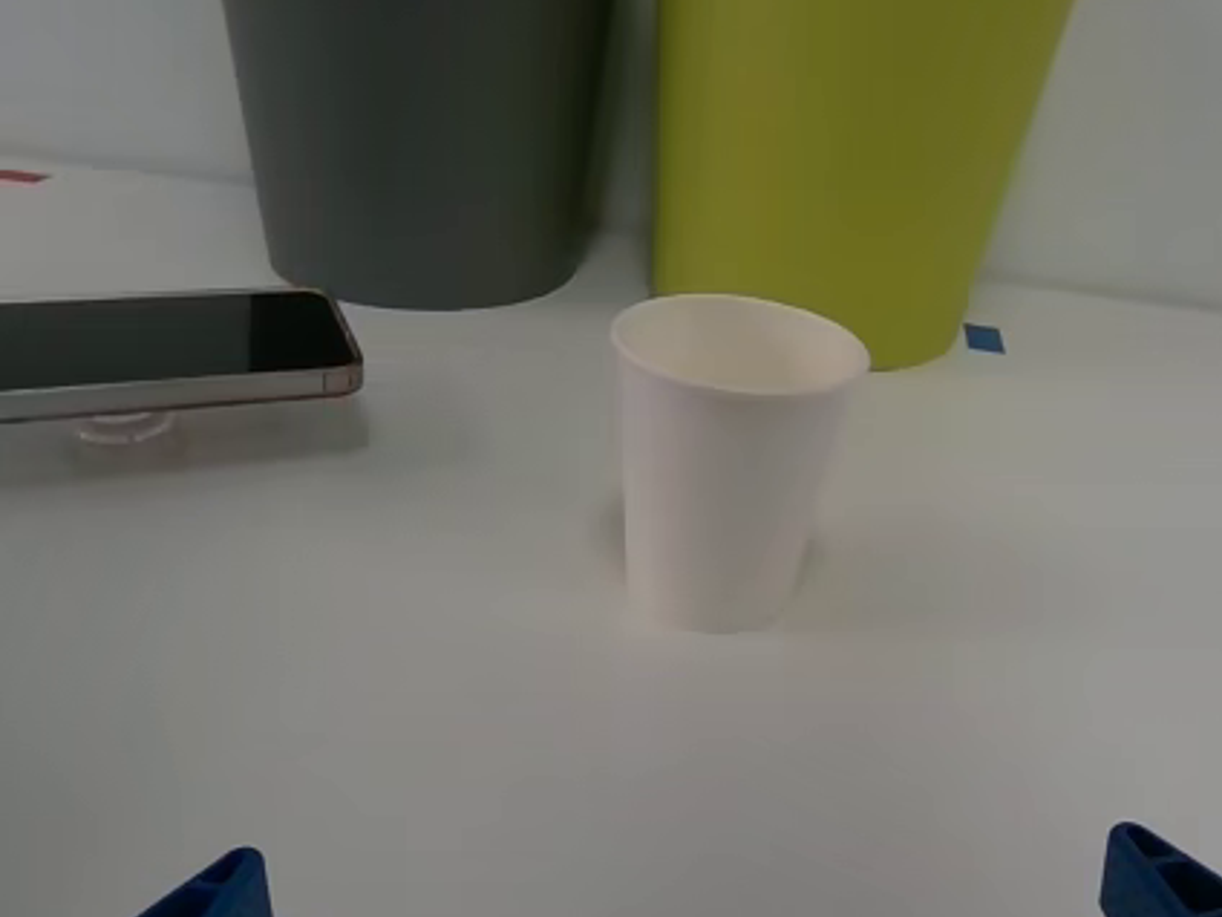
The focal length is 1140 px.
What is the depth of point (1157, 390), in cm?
54.7
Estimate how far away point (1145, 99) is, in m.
0.607
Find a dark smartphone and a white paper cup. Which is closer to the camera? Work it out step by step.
Dark smartphone: at (159, 353), depth ≈ 37.2 cm
White paper cup: at (733, 451), depth ≈ 29.3 cm
Comparison: 29.3 < 37.2
Closer: white paper cup
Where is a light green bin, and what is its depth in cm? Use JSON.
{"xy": [866, 53], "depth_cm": 44.1}
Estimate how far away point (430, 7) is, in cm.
45.7
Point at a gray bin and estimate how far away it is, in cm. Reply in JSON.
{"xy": [419, 24], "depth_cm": 46.0}
